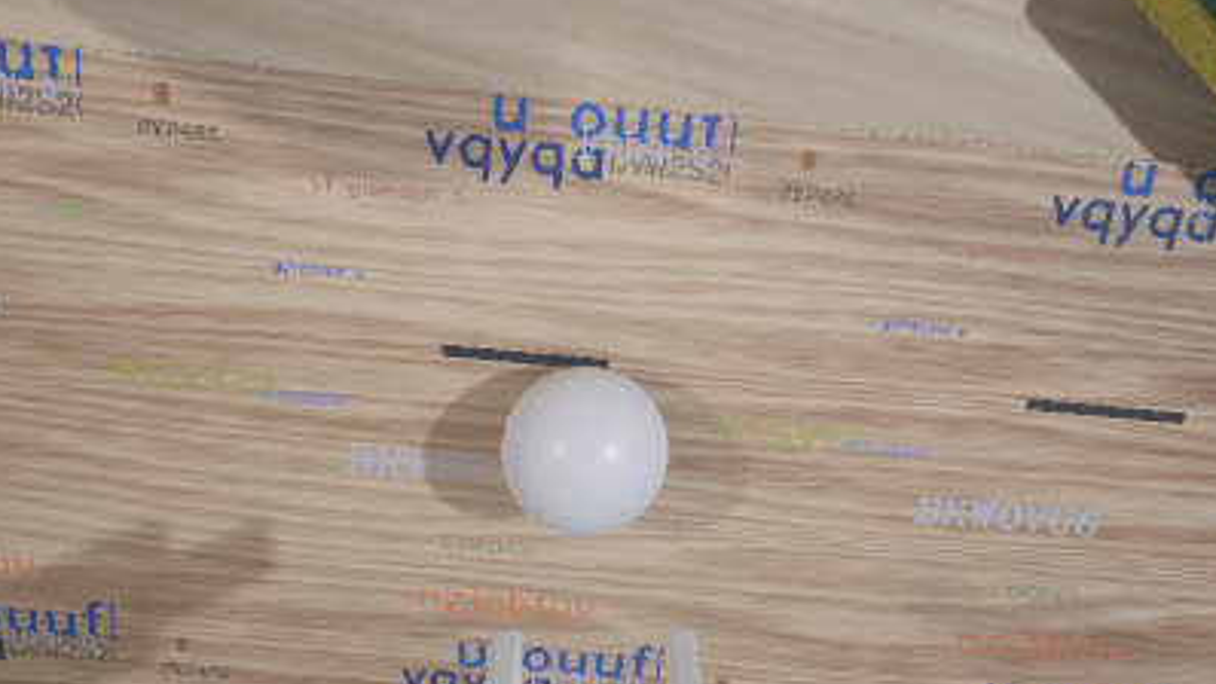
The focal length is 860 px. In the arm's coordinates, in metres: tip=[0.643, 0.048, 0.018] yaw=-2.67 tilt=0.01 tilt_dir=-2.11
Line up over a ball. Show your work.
Ball: at (585, 450)
Where the gripper would land: (598, 427)
Gap right in the image ≈ -0.002 m
Gap up in the image ≈ -0.004 m
Image right, in the arm's axes = (cos(yaw), sin(yaw)) = (cos(-2.67), sin(-2.67)) = (-0.891, -0.454)
Image up, in the arm's axes = (-sin(yaw), cos(yaw)) = (0.454, -0.891)
Move = gap right × image right + gap up × image up = -0.002 × (-0.891, -0.454) + (-0.004) × (0.454, -0.891) = (0.000, 0.004) m
New position = tip + move = (0.643, 0.048) + (0.000, 0.004) = (0.643, 0.052) m
Distance to move = √(0.000² + 0.004²) = 0.004 m
Lined up before moving (within 0.02 m)? 0.004 < 0.02, so yes
